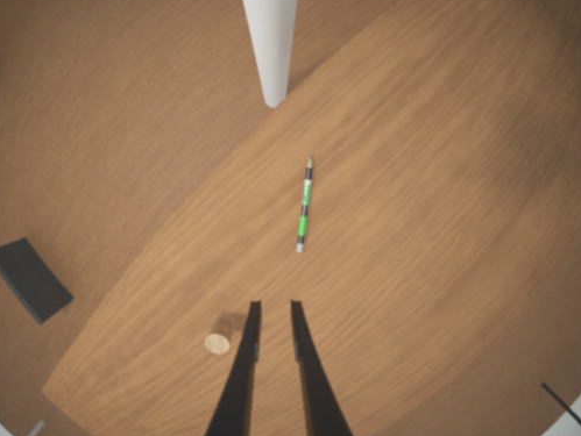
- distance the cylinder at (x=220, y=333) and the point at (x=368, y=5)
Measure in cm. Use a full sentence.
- The 3D distance between the cylinder at (x=220, y=333) and the point at (x=368, y=5) comes to 147cm.
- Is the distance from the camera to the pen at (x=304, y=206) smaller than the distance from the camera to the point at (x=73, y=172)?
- Yes
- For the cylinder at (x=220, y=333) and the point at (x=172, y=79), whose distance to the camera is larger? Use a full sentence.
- Out of the cylinder at (x=220, y=333) and the point at (x=172, y=79), the one further from the camera is the point at (x=172, y=79).
